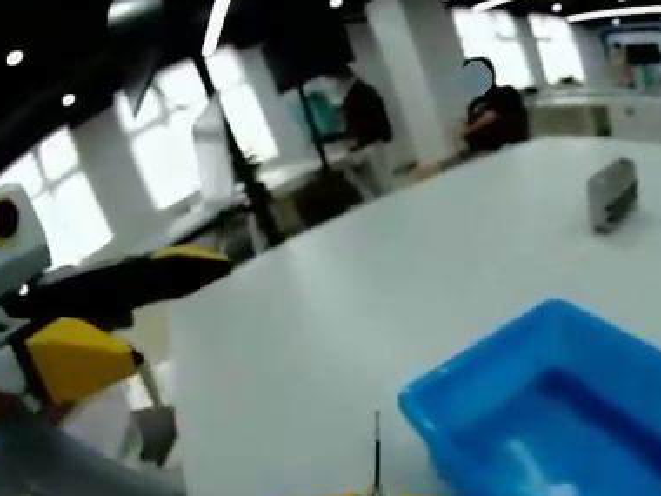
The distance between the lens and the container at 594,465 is 13.0 cm.
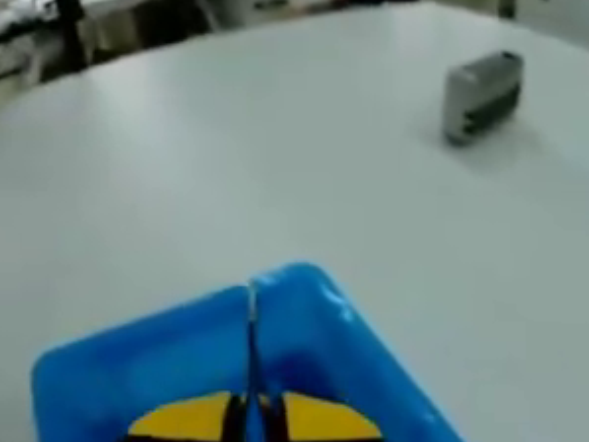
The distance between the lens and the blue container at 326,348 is 17.1 cm.
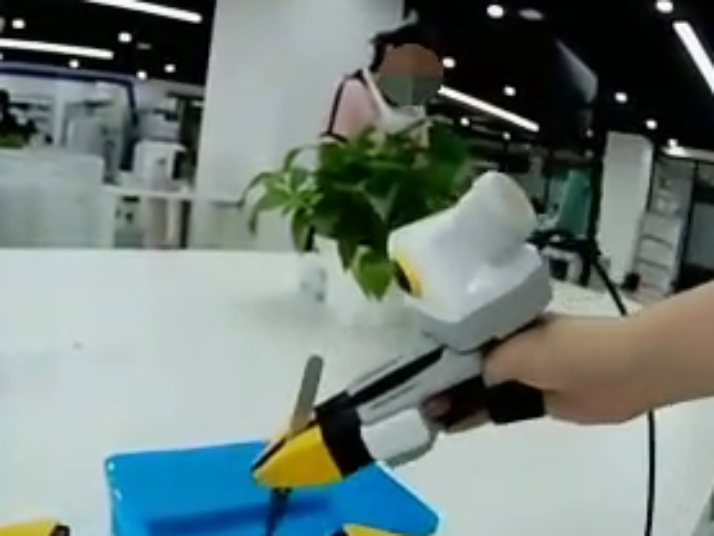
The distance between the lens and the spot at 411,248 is 27.7 cm.
